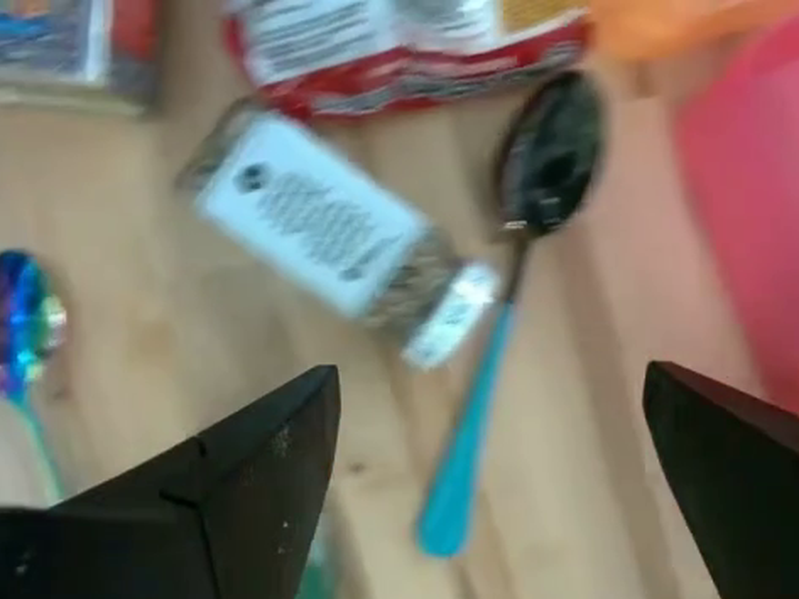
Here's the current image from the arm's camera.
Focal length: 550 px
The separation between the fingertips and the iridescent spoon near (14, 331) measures 19.2 cm.
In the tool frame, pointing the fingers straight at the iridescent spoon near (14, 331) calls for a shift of 17.1 cm left and 2.5 cm down.
